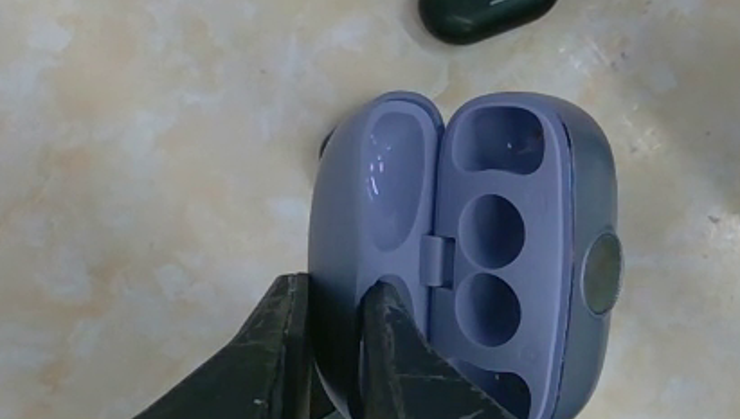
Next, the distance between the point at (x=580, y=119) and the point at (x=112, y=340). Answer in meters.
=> 0.292
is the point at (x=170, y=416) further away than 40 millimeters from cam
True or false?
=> True
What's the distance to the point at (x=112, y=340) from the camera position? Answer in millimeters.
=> 368
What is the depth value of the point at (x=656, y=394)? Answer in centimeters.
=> 37.7
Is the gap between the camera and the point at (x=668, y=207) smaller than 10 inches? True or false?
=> False
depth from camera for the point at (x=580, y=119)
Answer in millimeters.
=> 137
